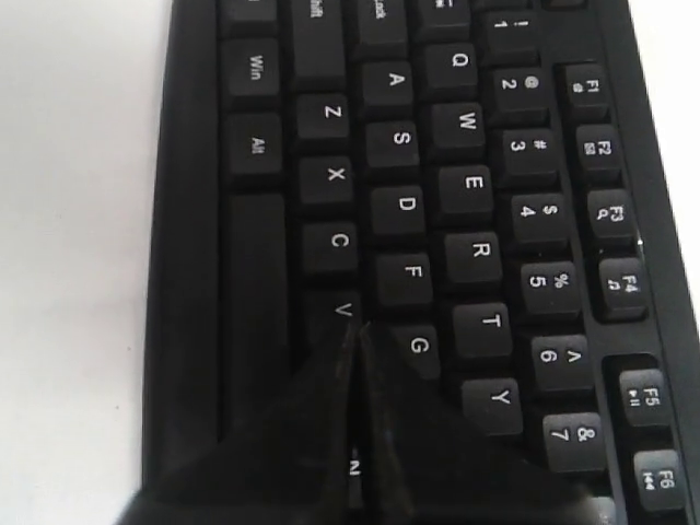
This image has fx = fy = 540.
depth from camera for the spot at pixel [622, 219]
A: 6in
B: 3in
A
Could you tell me how far apart the spot at pixel [533, 232] and the spot at pixel [622, 219] really are?
A: 2in
B: 1in
B
Distance of the spot at pixel [580, 159] from the lens?
A: 24in
B: 3in
C: 12in
D: 6in
D
So how far away from us is the spot at pixel [533, 232] in this picture?
A: 6in
B: 11in
C: 22in
A
The spot at pixel [580, 159] from the spot at pixel [222, 72], distance?
A: 4in
B: 9in
A
Tell me whether the spot at pixel [514, 172] is closer to the camera than the spot at pixel [137, 82].
A: Yes
B: No
A
Guess how far the spot at pixel [222, 72] is from the lens.
A: 15in
B: 6in
C: 24in
D: 10in
B
